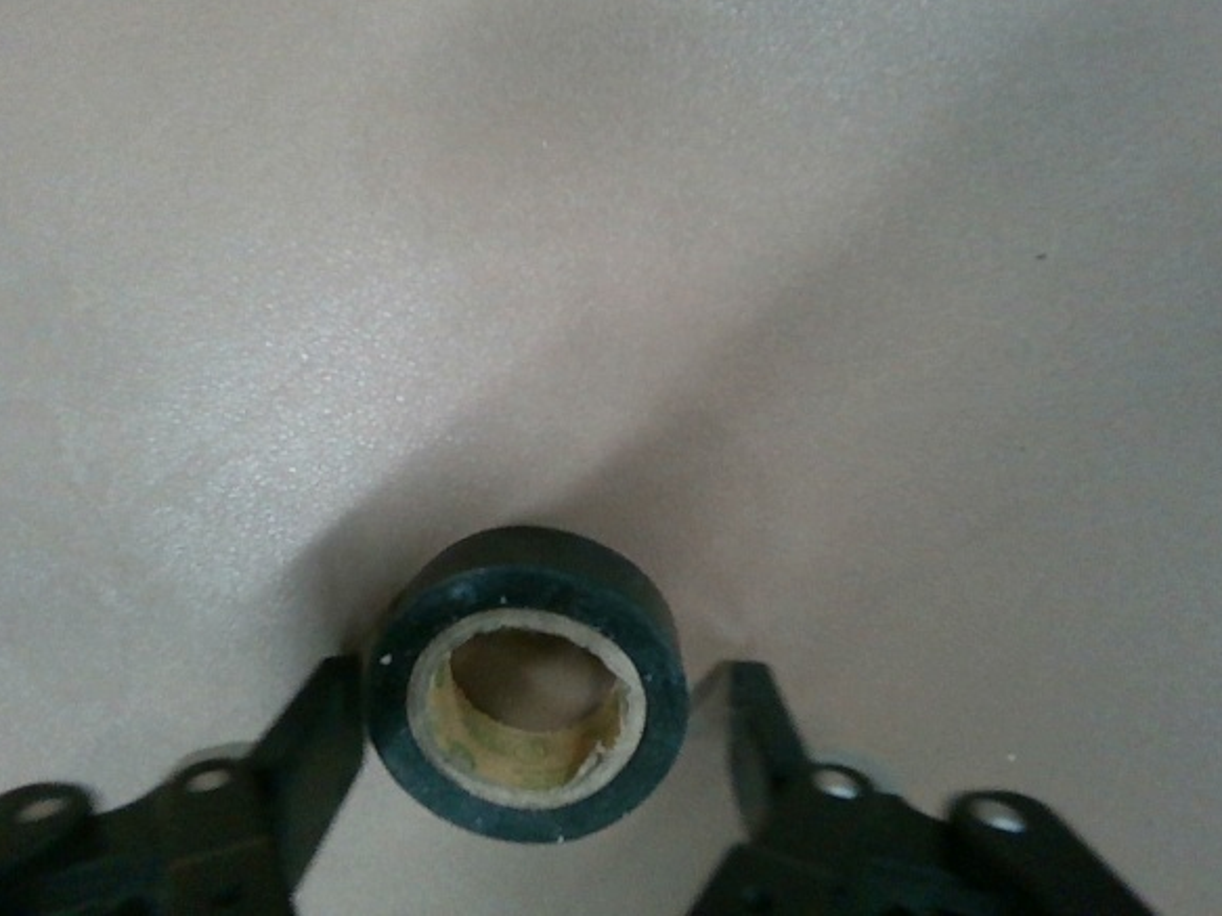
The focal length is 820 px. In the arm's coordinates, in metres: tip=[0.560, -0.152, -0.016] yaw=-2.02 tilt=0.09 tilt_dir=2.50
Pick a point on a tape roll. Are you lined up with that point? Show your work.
Tape roll: at (529, 684)
Where the gripper would land: (544, 729)
Offset right in the image ≈ -0.002 m
Offset up in the image ≈ 0.017 m
Image right, in the arm's axes = (cos(yaw), sin(yaw)) = (cos(-2.02), sin(-2.02)) = (-0.434, -0.901)
Image up, in the arm's axes = (-sin(yaw), cos(yaw)) = (0.901, -0.434)
Move = offset right × image right + offset up × image up = -0.002 × (-0.434, -0.901) + 0.017 × (0.901, -0.434) = (0.016, -0.006) m
New position = tip + move = (0.560, -0.152) + (0.016, -0.006) = (0.576, -0.158) m
Distance to move = √(0.016² + (-0.006)²) = 0.017 m
Lined up (within 0.02 m)? 0.017 < 0.02, so yes
